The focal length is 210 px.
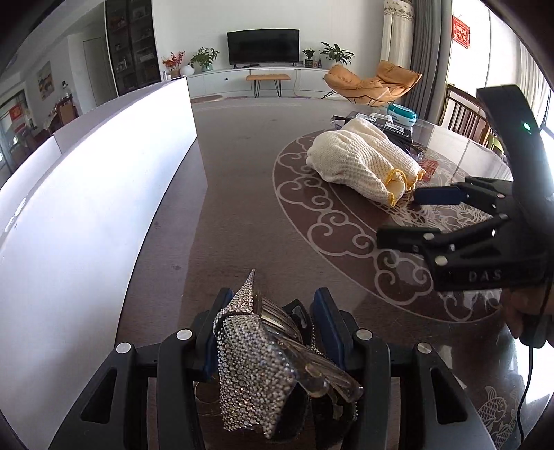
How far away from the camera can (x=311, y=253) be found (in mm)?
142

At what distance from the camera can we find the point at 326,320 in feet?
0.290

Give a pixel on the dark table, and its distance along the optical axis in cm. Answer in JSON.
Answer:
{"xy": [242, 208], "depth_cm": 17.2}

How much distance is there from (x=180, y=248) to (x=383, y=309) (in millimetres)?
143

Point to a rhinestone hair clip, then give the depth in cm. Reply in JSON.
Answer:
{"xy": [249, 360], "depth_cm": 6.3}

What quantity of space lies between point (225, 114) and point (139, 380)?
0.416 metres

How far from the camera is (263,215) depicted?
0.166 meters

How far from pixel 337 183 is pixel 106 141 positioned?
19.3 cm

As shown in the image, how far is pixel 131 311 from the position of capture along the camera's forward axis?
0.112 meters

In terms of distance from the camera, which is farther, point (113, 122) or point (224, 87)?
point (224, 87)

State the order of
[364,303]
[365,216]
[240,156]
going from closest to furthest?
[364,303] < [365,216] < [240,156]

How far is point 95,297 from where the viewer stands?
88 millimetres

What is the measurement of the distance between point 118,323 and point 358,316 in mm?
152

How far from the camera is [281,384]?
0.177ft

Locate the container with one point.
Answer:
[87, 194]

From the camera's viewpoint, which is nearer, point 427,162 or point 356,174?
point 356,174

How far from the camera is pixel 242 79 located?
2043mm

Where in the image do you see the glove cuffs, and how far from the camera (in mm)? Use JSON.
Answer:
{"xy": [364, 163], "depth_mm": 165}

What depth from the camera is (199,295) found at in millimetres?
123

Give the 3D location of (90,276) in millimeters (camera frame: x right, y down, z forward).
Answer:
(-104, 21, 87)

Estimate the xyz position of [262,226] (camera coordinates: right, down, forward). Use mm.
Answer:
(-8, -10, 159)
